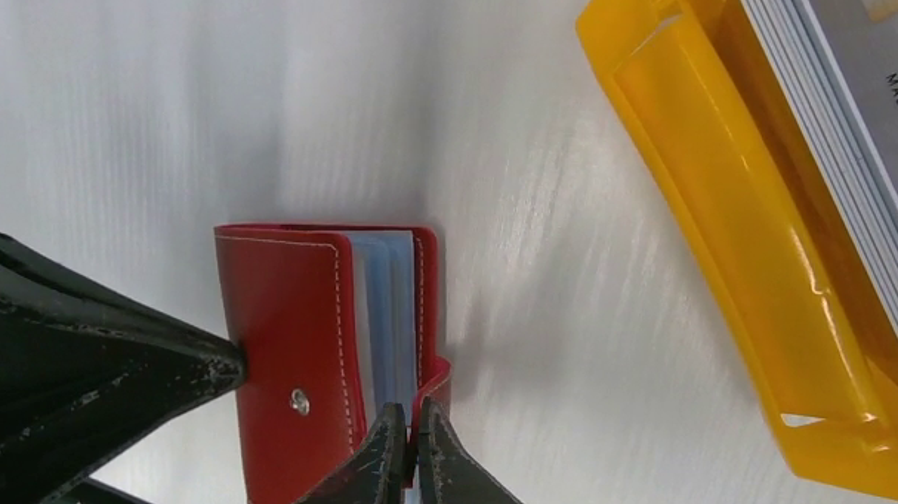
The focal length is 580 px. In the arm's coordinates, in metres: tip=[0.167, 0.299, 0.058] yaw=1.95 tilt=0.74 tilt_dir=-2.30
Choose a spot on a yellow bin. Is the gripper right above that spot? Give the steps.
Yellow bin: at (672, 46)
Where the gripper would land: (470, 368)
Offset right in the image: about 0.053 m
Offset up in the image: about 0.084 m
Image right, in the arm's axes = (cos(yaw), sin(yaw)) = (cos(1.95), sin(1.95)) = (-0.370, 0.929)
Image up, in the arm's axes = (-sin(yaw), cos(yaw)) = (-0.929, -0.370)
Move = offset right * image right + offset up * image up = 0.053 * (-0.370, 0.929) + 0.084 * (-0.929, -0.370) = (-0.098, 0.018) m
Target = tip + move = (0.167, 0.299) + (-0.098, 0.018) = (0.069, 0.317) m
Length of the move = sqrt((-0.098)^2 + 0.018^2) = 0.100 m
Lined up (within 0.02 m)? 0.100 >= 0.02, so no
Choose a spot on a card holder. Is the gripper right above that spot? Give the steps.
Card holder: at (287, 275)
Where the gripper would land: (470, 368)
Offset right in the image: about -0.045 m
Offset up in the image: about 0.032 m
Image right, in the arm's axes = (cos(yaw), sin(yaw)) = (cos(1.95), sin(1.95)) = (-0.370, 0.929)
Image up, in the arm's axes = (-sin(yaw), cos(yaw)) = (-0.929, -0.370)
Move = offset right * image right + offset up * image up = -0.045 * (-0.370, 0.929) + 0.032 * (-0.929, -0.370) = (-0.013, -0.054) m
Target = tip + move = (0.167, 0.299) + (-0.013, -0.054) = (0.154, 0.245) m
Length of the move = sqrt((-0.013)^2 + (-0.054)^2) = 0.056 m
Lined up (within 0.02 m)? 0.056 >= 0.02, so no
